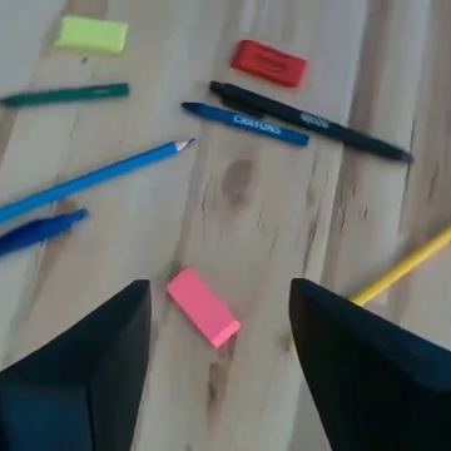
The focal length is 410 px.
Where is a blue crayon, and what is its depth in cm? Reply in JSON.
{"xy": [246, 123], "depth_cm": 27.4}
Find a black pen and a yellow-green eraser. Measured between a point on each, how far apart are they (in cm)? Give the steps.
Black pen: at (311, 122), depth ≈ 27.3 cm
Yellow-green eraser: at (92, 35), depth ≈ 28.4 cm
Difference across the image ≈ 16.3 cm
Depth difference = 28.4 - 27.3 = 1.1 cm
Straight-line distance = √(difference across the image² + depth difference²) = √(16.3² + 1.1²) = 16.3 cm
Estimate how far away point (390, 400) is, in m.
0.063
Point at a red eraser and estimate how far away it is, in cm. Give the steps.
Position in the image: (268, 63)
Opposite edges: (234, 50), (303, 76)
Apparent size = √((303 - 234)² + (76 - 50)²) = 74 px
Actual size ≈ 5.2 cm
Depth = focal length · actual size / apparent size = 410 · 5.2 / 74 = 28.8 cm
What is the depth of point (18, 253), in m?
0.261
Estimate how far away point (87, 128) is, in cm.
27.6
